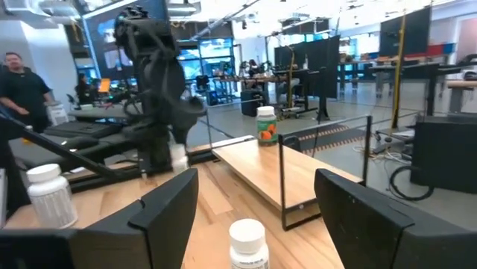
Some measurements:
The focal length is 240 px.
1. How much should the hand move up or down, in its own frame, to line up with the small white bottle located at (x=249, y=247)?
6.5 in down
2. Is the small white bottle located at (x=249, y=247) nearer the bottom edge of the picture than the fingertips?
yep
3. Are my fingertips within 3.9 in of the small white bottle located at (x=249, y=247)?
nope
